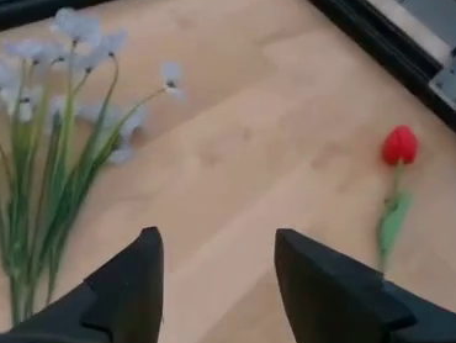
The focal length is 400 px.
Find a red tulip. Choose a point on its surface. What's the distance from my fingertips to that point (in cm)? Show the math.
Where the fingertips would meet: pixel (217, 253), depth ~ 11.0 cm
Red tulip: pixel (401, 146), depth ~ 40.6 cm
Ahead = object depth - fingertip depth = 40.6 - 11.0 = 29.6 cm
Right of the fingertips ~ 21.6 cm
Down from the fingertips ~ -5.7 cm
Straight-line distance = sqrt(ahead**2 + right**2 + down**2) = sqrt(29.6**2 + 21.6**2 + (-5.7)**2) = 37.1 cm
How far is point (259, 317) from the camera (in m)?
0.285
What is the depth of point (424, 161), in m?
0.437
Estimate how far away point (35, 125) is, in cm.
30.3
